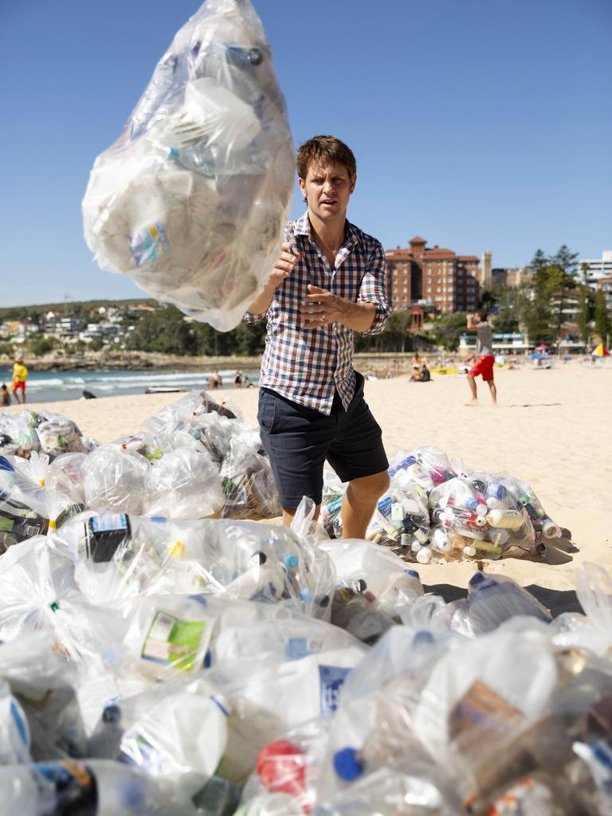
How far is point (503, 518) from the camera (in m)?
3.348
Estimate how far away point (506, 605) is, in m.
1.917
